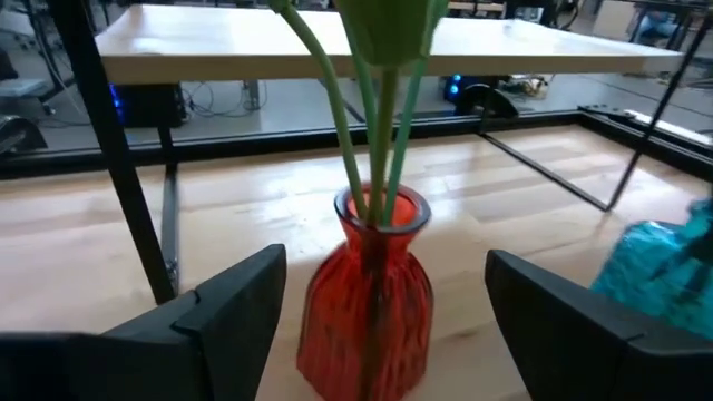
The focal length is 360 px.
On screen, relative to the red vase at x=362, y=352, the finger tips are higher.
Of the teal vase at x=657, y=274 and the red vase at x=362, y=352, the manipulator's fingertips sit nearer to the red vase.
